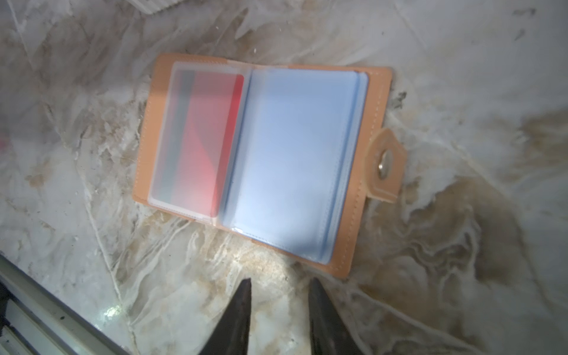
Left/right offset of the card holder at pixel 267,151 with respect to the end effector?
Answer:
0.9 centimeters to the left to line up with the card holder at pixel 267,151.
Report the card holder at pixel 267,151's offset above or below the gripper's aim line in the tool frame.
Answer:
4.8 centimeters up.
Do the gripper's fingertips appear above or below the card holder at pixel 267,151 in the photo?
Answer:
The gripper's fingertips appear below the card holder at pixel 267,151 in the photo.
